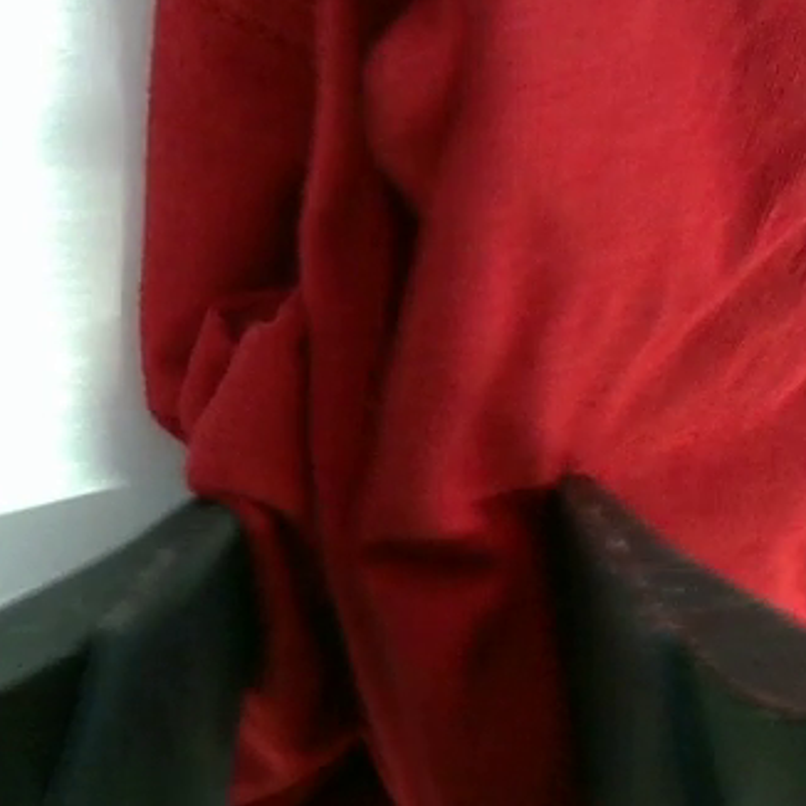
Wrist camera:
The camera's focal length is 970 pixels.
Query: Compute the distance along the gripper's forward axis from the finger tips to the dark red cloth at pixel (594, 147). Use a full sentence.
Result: The axial distance from the jaws to the dark red cloth at pixel (594, 147) is 0.008 meters.
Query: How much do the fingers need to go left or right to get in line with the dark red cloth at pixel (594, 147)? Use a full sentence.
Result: The left/right gap between the gripper fingers and the dark red cloth at pixel (594, 147) measures 0.023 meters to the right.
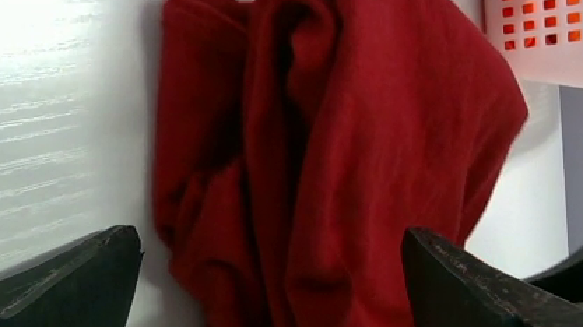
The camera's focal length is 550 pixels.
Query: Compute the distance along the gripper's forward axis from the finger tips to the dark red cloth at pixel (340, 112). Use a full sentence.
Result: The axial distance from the jaws to the dark red cloth at pixel (340, 112) is 0.017 meters.
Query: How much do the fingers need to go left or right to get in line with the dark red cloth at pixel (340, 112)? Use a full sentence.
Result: The left/right gap between the gripper fingers and the dark red cloth at pixel (340, 112) measures 0.020 meters to the right.
